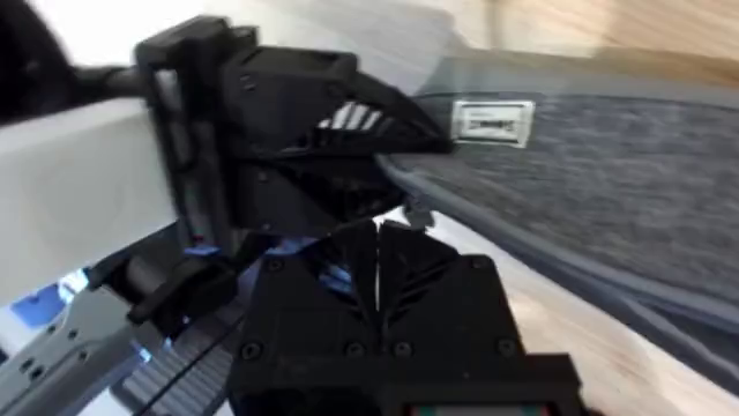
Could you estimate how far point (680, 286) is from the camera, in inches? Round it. Point (680, 286) sits about 5 in away.
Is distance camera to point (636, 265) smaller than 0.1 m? No
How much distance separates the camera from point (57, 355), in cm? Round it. Point (57, 355) sits about 29 cm away.
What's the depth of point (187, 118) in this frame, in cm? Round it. Around 17 cm.
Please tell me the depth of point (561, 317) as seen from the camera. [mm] It's 300 mm away.
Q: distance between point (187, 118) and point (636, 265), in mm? About 172 mm apart.
